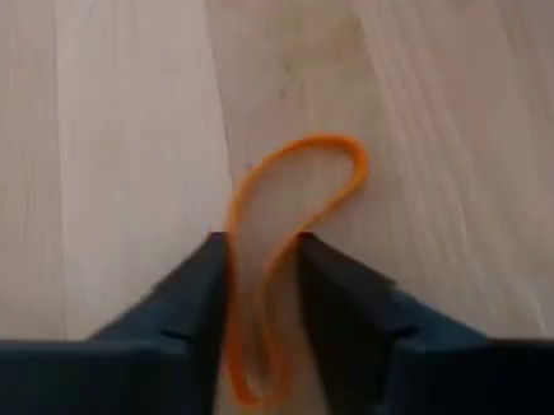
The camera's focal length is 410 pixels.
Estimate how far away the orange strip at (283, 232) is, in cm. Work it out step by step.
True span: about 6.4 cm
Endpoints: (230, 378), (319, 134)
Span in pixels = sqrt((319 - 230)^2 + (378 - 134)^2) = 260 px
Distance = focal length * true span / span in pixels = 410 * 6.4 / 260 = 10.1 cm
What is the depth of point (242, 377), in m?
0.10
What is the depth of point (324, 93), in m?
0.11
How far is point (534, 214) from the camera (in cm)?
10.7
